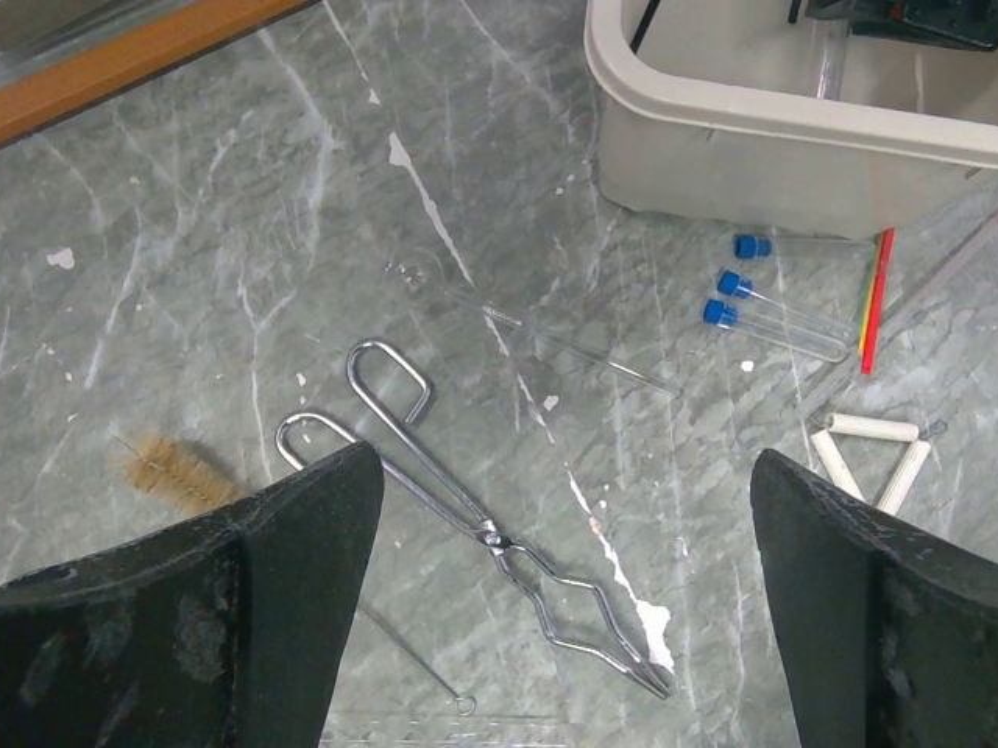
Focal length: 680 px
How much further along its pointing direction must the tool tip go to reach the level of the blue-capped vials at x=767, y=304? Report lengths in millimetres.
197
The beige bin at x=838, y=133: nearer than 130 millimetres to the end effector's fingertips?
Nope
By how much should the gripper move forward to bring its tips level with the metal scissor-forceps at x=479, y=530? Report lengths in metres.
0.075
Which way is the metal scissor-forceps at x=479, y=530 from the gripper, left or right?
left
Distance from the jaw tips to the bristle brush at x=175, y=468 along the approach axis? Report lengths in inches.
3.2
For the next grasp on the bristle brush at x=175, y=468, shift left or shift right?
left
